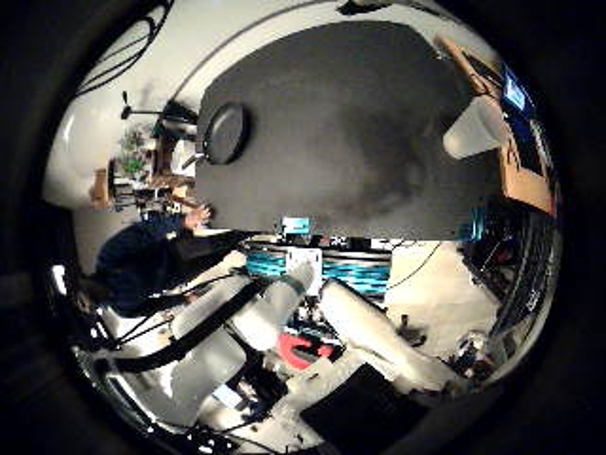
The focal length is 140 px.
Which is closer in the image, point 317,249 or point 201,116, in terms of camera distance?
point 317,249

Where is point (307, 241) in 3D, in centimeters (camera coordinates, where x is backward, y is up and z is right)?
(-93.2, -11.3, 4.4)

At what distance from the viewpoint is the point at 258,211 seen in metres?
0.48

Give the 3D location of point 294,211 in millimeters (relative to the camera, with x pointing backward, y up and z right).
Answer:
(-421, 38, -19)

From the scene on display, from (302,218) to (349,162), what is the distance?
201 mm

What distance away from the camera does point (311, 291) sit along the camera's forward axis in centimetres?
51.9

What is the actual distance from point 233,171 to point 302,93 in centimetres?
36.9

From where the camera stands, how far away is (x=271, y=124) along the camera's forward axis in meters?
0.41

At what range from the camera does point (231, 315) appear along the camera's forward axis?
0.25 metres

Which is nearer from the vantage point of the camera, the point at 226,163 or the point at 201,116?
the point at 226,163

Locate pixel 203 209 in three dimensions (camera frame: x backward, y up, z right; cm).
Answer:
(-56.5, 6.6, -43.4)

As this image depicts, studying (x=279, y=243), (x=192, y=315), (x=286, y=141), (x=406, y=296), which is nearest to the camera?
(x=192, y=315)

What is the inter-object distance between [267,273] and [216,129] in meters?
0.71

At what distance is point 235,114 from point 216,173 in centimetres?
26.3

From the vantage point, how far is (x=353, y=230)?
358mm

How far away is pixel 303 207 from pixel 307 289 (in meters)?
0.24

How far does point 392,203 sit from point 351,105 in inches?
11.20

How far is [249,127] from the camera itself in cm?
45.4

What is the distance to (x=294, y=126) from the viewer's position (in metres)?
0.38

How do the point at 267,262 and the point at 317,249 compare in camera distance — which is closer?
the point at 317,249

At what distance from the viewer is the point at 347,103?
0.31 meters

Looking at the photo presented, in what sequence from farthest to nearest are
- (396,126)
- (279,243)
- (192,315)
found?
1. (279,243)
2. (396,126)
3. (192,315)

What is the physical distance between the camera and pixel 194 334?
0.16 metres
